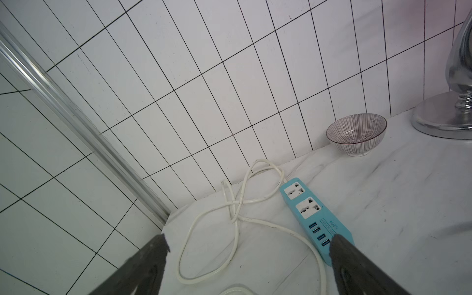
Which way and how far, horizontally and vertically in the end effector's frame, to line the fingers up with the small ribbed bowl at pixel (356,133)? right 10.3 in; down 2.2 in
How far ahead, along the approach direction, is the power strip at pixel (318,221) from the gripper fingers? 4.6 in
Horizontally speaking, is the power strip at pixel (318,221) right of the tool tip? yes
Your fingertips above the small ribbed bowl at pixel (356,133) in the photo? no
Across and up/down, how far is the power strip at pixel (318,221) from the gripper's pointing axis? right 4.5 in; down 4.8 in
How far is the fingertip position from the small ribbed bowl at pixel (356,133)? 15.7 in
